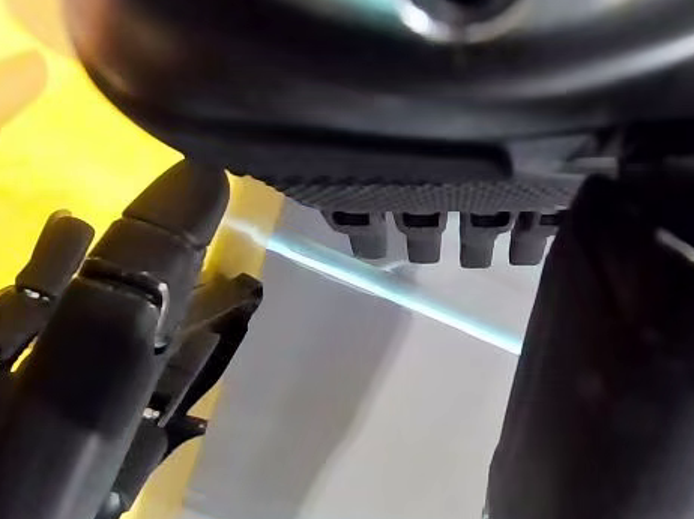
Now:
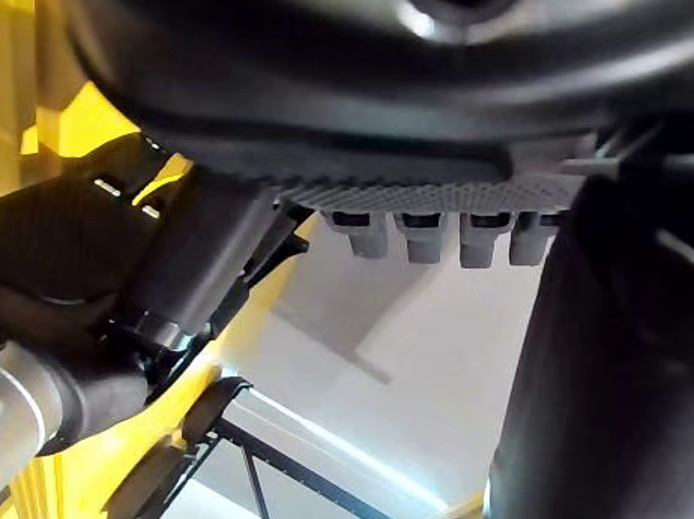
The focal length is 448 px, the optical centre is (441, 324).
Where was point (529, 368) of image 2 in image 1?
on the gripper
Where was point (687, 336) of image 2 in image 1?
on the gripper
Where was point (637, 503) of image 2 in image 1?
on the gripper
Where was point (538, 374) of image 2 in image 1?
on the gripper
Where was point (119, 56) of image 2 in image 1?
on the gripper
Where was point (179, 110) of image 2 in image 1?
on the gripper
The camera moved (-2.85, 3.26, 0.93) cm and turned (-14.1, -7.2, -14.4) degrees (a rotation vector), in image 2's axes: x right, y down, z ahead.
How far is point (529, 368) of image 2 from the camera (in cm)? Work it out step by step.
In image 1: it moves with the camera, so can't triangulate
Estimated depth ~ 6.0 cm
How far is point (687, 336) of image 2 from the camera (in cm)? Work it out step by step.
In image 1: it moves with the camera, so can't triangulate
Estimated depth ~ 4.3 cm
